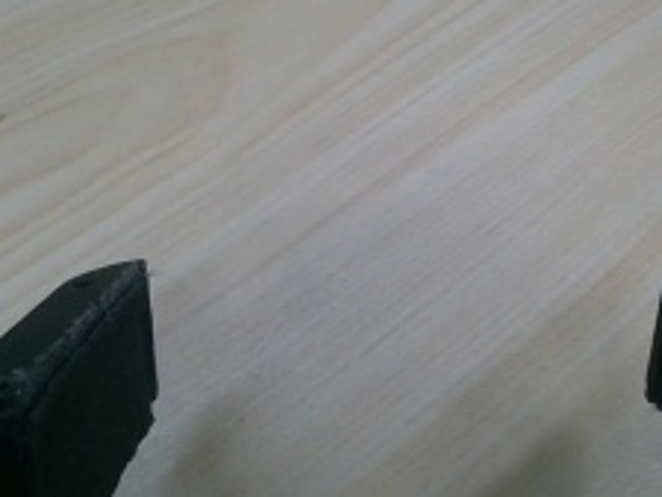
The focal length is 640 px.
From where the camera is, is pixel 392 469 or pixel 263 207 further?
pixel 263 207

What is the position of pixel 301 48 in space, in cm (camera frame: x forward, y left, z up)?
(16.4, 0.7, 5.1)

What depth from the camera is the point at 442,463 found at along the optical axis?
4.37 inches

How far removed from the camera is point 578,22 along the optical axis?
0.548 ft

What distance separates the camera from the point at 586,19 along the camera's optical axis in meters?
0.167

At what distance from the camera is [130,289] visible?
88mm

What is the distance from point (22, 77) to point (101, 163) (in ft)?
0.122

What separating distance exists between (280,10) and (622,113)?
91 millimetres

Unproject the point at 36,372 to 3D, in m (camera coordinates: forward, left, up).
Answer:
(0.066, 0.030, -0.013)

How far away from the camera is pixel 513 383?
0.118 m

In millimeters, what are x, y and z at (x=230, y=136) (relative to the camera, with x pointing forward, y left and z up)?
(150, 23, 26)

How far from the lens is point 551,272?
0.129 m

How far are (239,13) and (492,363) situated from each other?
11.3 centimetres

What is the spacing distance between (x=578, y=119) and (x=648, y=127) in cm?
1.6

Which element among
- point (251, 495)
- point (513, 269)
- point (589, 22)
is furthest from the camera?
point (589, 22)

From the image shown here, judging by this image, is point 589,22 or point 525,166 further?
point 589,22

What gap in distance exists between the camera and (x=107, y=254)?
0.441 feet

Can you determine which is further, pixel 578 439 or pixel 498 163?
pixel 498 163

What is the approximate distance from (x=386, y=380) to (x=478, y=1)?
0.361 feet

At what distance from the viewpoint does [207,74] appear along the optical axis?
16.0 centimetres

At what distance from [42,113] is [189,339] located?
72 millimetres

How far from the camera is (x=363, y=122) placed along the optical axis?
15.1 centimetres

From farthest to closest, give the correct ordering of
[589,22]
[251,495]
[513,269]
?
[589,22] → [513,269] → [251,495]
